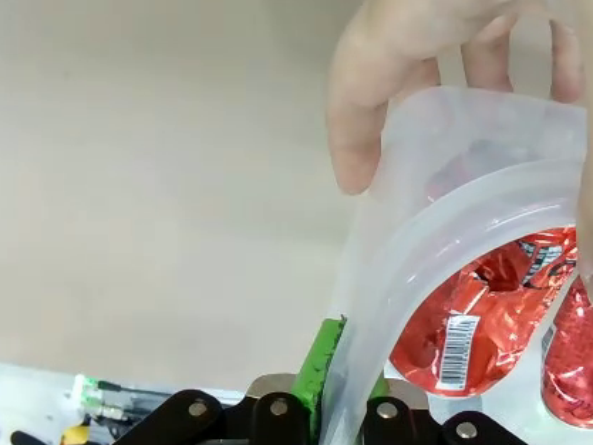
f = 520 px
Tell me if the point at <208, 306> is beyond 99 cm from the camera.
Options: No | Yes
No
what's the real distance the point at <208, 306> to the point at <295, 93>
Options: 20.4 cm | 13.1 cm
20.4 cm
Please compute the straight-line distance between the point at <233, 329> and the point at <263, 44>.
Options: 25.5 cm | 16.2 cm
25.5 cm
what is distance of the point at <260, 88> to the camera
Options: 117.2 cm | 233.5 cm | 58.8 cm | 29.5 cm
29.5 cm
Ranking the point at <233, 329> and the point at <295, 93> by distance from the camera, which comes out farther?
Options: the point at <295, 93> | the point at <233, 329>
the point at <233, 329>
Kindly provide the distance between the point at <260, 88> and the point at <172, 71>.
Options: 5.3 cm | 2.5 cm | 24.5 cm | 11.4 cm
5.3 cm
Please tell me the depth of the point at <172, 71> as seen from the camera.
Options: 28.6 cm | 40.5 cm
28.6 cm
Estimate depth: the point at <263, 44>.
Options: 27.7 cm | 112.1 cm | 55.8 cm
27.7 cm
